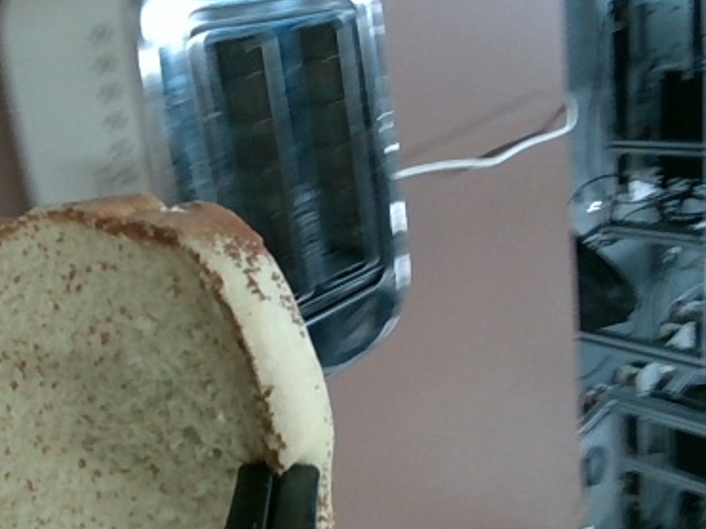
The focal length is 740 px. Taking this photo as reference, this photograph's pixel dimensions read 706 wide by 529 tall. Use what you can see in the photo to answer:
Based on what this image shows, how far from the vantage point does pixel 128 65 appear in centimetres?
31.7

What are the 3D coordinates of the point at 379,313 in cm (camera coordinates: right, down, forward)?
(1.6, 2.9, 44.5)

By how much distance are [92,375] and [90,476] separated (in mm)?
28

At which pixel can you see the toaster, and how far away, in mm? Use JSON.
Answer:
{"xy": [227, 109], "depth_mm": 342}

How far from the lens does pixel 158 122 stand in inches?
12.62

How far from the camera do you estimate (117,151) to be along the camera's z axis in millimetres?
346

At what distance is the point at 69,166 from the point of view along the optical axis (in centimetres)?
38.9

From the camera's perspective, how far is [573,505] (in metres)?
1.083

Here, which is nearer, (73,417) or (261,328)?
(261,328)

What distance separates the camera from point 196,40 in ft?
1.062

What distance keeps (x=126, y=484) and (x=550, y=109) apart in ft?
2.659

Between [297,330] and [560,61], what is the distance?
83.0 centimetres

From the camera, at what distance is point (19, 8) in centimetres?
39.1

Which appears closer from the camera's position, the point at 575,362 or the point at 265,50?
the point at 265,50

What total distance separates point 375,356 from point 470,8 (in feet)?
1.217

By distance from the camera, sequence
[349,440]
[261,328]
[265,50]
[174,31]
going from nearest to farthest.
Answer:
1. [261,328]
2. [174,31]
3. [265,50]
4. [349,440]

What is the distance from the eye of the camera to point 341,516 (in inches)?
28.30

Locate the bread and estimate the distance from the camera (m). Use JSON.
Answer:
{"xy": [103, 385], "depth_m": 0.177}

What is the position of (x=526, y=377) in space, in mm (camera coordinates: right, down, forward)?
(216, 141, 938)
